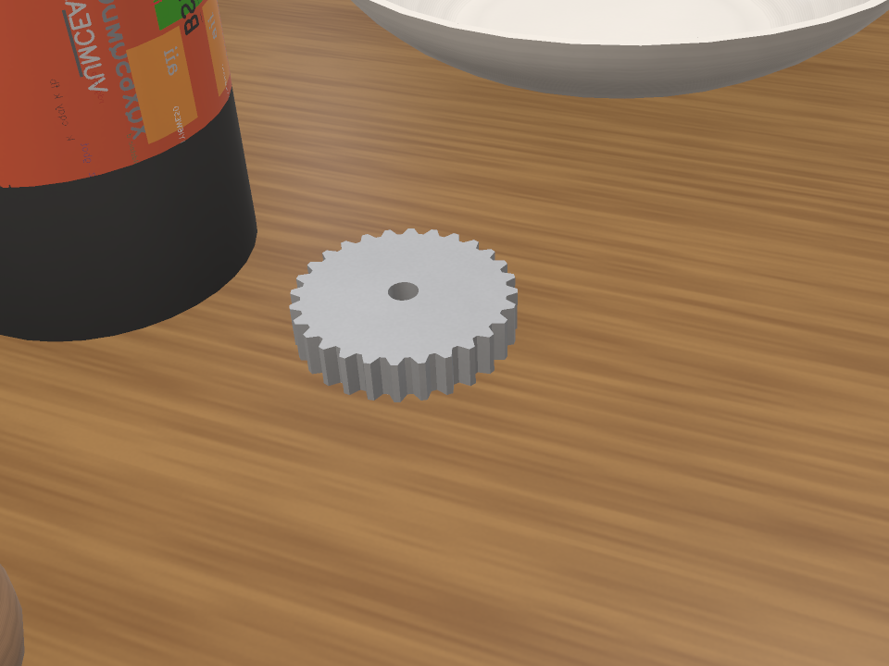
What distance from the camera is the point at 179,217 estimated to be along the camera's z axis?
0.232 metres

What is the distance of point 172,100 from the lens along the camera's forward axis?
0.219m

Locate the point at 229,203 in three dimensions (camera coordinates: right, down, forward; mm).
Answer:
(-50, -30, 246)

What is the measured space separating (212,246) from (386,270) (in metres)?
0.041

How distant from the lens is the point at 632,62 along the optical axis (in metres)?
0.265

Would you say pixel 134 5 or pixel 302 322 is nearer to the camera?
pixel 134 5

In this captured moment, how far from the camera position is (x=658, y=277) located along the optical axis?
0.248 meters

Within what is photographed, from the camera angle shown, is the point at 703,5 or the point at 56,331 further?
the point at 703,5

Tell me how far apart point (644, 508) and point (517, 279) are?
0.244ft

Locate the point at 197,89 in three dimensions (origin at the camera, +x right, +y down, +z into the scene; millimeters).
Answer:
(-52, -52, 224)

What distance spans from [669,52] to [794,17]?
104mm

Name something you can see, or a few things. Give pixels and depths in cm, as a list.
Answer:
- gear [401,321]: 22.2 cm

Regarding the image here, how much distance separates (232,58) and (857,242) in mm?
208

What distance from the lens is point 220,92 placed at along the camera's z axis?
23.5 cm

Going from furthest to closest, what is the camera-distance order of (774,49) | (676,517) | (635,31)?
1. (635,31)
2. (774,49)
3. (676,517)

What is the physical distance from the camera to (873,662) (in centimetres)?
16.6

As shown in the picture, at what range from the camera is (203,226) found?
0.783ft

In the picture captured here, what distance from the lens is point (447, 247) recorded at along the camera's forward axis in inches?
9.57
